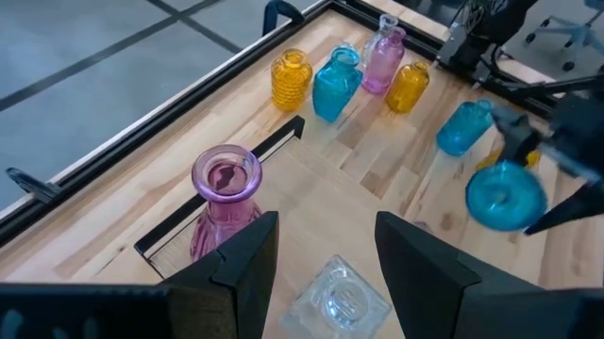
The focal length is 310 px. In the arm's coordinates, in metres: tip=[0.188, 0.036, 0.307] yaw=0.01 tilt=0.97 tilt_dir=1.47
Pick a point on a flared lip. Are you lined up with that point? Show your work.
Flared lip: pixel (204, 189)
Going straight down, the gripper lands at: (293, 297)
Gap right in the image ≈ -0.054 m
Gap up in the image ≈ 0.031 m
Image right, in the arm's axes = (cos(yaw), sin(yaw)) = (cos(0.01), sin(0.01)) = (1.000, 0.010)
Image up, in the arm's axes = (-sin(yaw), cos(yaw)) = (-0.010, 1.000)
Move = gap right × image right + gap up × image up = -0.054 × (1.000, 0.010) + 0.031 × (-0.010, 1.000) = (-0.054, 0.030) m
New position = tip + move = (0.188, 0.036) + (-0.054, 0.030) = (0.134, 0.066) m
Length of the move = √((-0.054)² + 0.030²) = 0.062 m
Lined up (within 0.02 m)? 0.062 ≥ 0.02, so no
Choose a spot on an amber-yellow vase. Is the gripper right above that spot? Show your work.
Amber-yellow vase: pixel (293, 70)
Going straight down, the gripper lands at: (293, 297)
Gap right in the image ≈ 0.007 m
Gap up in the image ≈ 0.389 m
Image right, in the arm's axes = (cos(yaw), sin(yaw)) = (cos(0.01), sin(0.01)) = (1.000, 0.010)
Image up, in the arm's axes = (-sin(yaw), cos(yaw)) = (-0.010, 1.000)
Move = gap right × image right + gap up × image up = 0.007 × (1.000, 0.010) + 0.389 × (-0.010, 1.000) = (0.003, 0.389) m
New position = tip + move = (0.188, 0.036) + (0.003, 0.389) = (0.191, 0.425) m
Length of the move = √(0.003² + 0.389²) = 0.389 m
Lined up (within 0.02 m)? 0.389 ≥ 0.02, so no
